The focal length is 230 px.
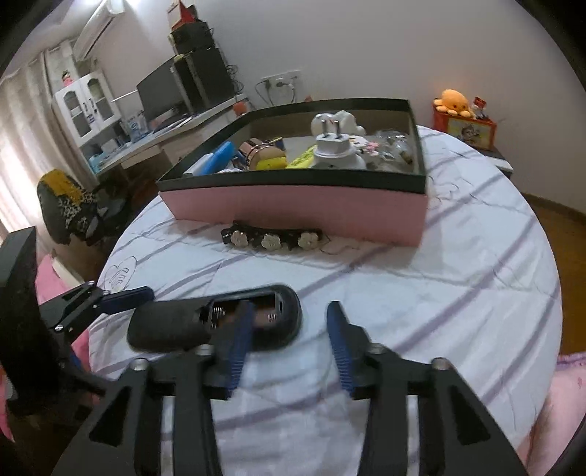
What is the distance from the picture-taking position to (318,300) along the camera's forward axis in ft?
0.46

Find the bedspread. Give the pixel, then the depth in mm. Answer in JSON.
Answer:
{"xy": [421, 286], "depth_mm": 125}

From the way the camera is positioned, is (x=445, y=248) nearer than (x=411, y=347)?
No

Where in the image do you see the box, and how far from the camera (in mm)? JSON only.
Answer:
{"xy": [293, 209], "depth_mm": 172}

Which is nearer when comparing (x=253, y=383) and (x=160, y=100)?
(x=253, y=383)

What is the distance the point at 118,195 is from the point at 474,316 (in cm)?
234.2

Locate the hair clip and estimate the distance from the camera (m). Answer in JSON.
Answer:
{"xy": [273, 238], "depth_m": 0.179}

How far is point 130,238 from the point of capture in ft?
0.89

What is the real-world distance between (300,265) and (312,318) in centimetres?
4.4

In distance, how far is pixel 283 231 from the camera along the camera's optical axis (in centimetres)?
18.1

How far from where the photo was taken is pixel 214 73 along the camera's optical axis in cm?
91.4

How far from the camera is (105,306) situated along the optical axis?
14.4 centimetres

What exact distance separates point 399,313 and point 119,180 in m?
2.43

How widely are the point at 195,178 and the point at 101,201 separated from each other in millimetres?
2126

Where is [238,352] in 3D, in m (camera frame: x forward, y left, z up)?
(0.087, 0.021, -0.043)

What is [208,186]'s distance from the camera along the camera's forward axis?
0.638 feet

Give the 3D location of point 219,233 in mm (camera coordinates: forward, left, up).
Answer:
(218, 69, 18)

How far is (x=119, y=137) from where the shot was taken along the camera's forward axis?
1.61 m

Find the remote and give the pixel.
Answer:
[216,322]

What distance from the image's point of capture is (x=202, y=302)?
148 mm

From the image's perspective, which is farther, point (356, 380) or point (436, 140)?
point (436, 140)
